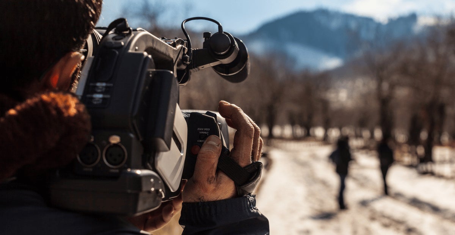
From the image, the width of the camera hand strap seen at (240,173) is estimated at 5.0 centimetres.
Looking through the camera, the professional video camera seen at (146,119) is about 78.5 centimetres away.
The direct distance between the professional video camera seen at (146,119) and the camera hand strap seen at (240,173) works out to 21.6 centimetres.
